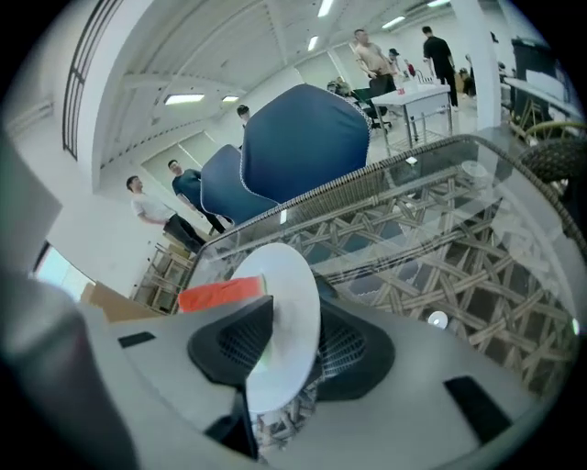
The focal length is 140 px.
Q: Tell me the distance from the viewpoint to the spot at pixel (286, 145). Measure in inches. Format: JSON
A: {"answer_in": 15.9}
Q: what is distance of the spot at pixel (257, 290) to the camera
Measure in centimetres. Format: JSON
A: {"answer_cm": 10.8}
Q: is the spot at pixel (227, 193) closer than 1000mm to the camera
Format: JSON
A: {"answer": true}
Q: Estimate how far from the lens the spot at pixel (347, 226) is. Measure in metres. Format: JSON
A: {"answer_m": 0.157}
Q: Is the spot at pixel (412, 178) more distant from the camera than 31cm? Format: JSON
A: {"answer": false}
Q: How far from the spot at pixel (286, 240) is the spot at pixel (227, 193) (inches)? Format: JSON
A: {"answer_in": 25.8}
